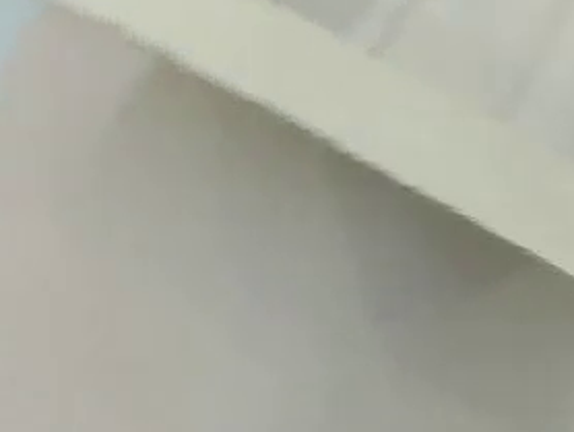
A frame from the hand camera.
The picture puts the point at 104,211 at a depth of 521 millimeters.
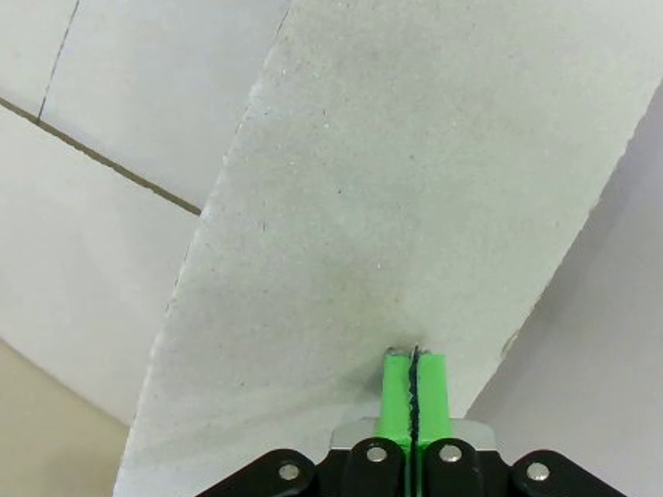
The picture puts the point at 160,113 at a depth of 217 millimeters.
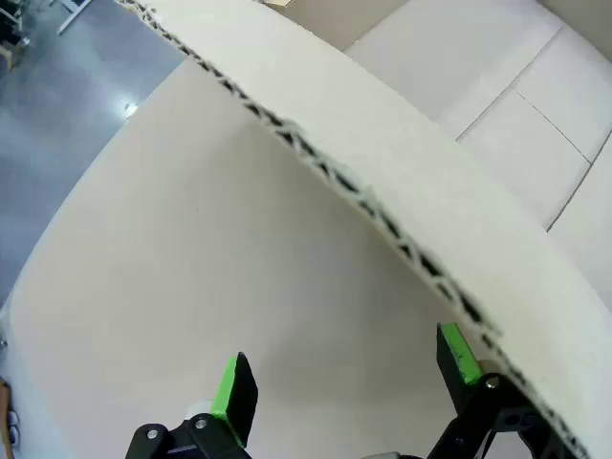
The picture puts the point at 532,187 at a depth of 222 millimeters.
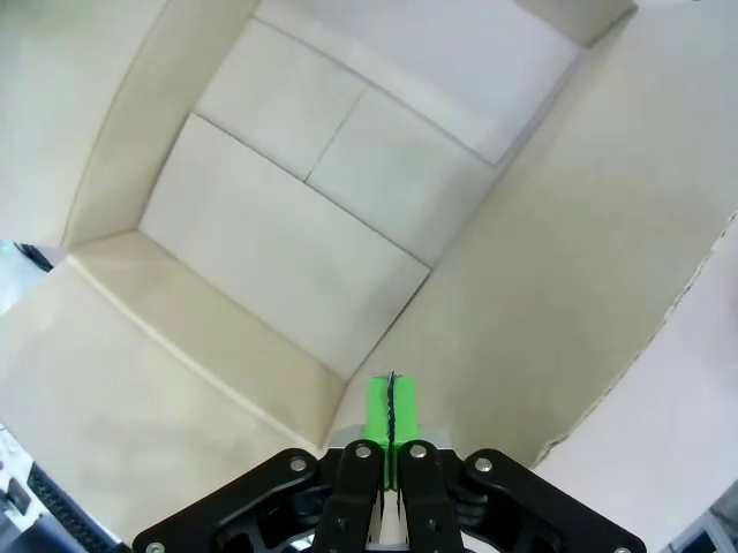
The picture puts the point at 61,186 at a depth of 232 millimeters.
